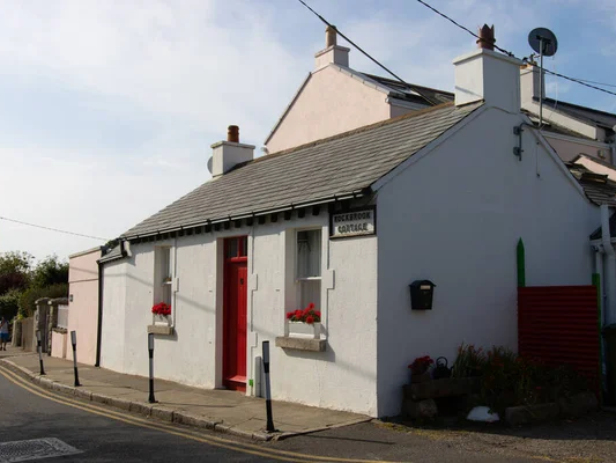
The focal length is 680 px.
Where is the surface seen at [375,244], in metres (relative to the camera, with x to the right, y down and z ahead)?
(0.95, 0.19, 9.62)

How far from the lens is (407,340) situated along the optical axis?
9.78 meters

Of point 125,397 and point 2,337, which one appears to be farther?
point 2,337

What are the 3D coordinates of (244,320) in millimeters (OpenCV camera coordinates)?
(-1190, 1655, 12730)

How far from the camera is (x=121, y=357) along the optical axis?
17.0m

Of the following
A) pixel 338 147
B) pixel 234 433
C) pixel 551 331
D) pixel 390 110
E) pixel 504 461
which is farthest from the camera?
pixel 390 110

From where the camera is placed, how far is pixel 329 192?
33.9 ft

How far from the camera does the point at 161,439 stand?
28.8 feet

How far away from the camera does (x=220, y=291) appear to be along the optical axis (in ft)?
43.3

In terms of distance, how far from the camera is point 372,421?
363 inches

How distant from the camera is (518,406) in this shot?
30.2 feet

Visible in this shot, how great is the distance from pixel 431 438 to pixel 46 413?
6289 millimetres

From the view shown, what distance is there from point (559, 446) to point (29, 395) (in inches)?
401

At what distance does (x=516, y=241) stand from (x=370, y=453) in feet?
17.3

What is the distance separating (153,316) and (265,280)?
4871 millimetres

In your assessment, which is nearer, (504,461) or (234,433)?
(504,461)

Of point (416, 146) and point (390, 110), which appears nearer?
point (416, 146)

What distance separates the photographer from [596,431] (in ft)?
28.5

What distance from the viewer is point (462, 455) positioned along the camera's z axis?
7.51 metres

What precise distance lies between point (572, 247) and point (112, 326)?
454 inches

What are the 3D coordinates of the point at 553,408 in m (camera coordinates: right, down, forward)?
(3.40, 2.45, 9.41)

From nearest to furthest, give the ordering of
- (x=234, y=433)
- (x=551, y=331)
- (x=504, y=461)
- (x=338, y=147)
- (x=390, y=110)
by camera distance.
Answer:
(x=504, y=461)
(x=234, y=433)
(x=551, y=331)
(x=338, y=147)
(x=390, y=110)

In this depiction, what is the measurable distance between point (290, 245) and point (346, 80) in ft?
43.7
